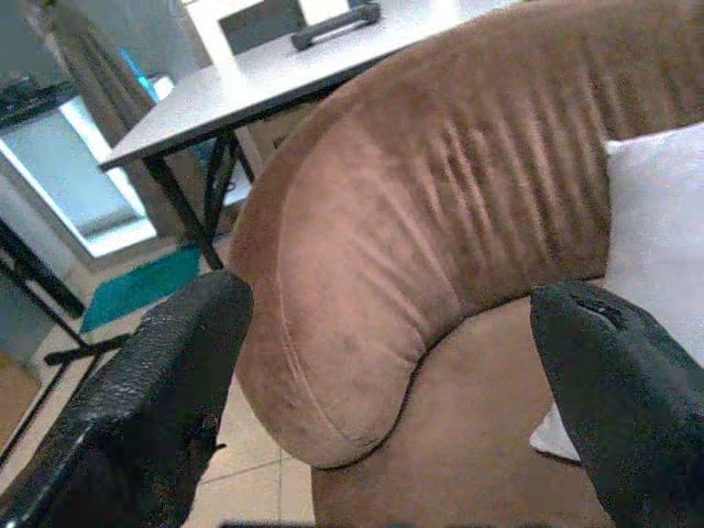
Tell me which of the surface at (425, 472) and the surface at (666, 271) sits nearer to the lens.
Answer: surface at (666, 271)
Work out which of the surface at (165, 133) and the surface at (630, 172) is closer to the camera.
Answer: surface at (630, 172)
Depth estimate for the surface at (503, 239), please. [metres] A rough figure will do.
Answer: 0.63
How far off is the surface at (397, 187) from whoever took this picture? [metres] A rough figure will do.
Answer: 0.59
